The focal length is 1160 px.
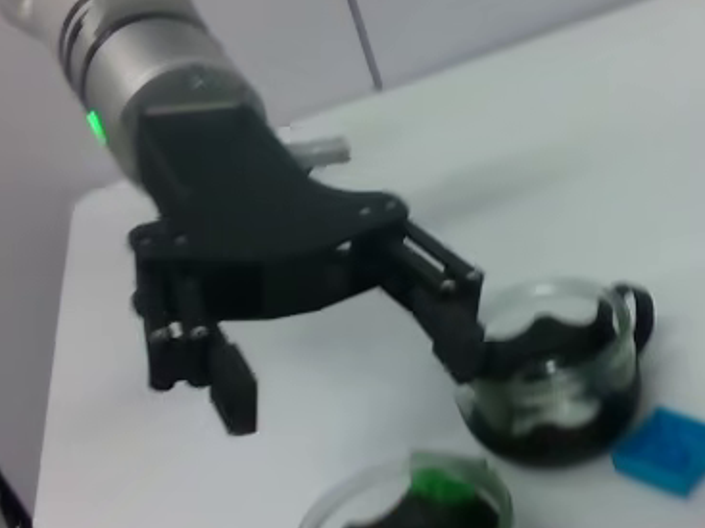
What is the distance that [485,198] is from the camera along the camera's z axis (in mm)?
666

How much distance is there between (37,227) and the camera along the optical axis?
87.3 centimetres

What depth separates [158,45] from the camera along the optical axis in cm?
44.3

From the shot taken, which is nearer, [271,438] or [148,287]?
[148,287]

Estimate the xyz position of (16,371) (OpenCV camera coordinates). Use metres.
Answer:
(-0.258, 0.084, 0.928)

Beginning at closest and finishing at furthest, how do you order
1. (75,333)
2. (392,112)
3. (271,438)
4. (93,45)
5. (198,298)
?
(198,298) < (93,45) < (271,438) < (75,333) < (392,112)

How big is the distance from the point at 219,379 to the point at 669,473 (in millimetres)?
175

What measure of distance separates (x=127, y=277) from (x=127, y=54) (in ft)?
1.00

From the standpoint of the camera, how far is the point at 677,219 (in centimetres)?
58.0

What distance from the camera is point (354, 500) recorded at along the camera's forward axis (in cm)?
41.1

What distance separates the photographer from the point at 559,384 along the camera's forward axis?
429 millimetres

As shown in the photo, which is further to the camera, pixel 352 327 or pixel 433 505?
pixel 352 327

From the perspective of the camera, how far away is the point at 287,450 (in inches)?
20.60

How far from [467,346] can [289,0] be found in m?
0.50

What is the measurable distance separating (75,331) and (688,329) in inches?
14.14

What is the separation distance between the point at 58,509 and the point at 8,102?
372mm

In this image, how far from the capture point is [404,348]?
1.841 ft

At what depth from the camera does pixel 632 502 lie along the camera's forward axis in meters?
0.42

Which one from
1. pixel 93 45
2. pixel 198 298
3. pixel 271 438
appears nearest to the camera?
pixel 198 298

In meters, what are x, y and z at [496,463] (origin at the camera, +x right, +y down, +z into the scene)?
(0.059, 0.082, 0.469)

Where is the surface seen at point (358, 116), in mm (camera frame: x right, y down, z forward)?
(4, -105, 835)

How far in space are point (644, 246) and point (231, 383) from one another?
0.29 m

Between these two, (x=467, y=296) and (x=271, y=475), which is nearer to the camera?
(x=467, y=296)
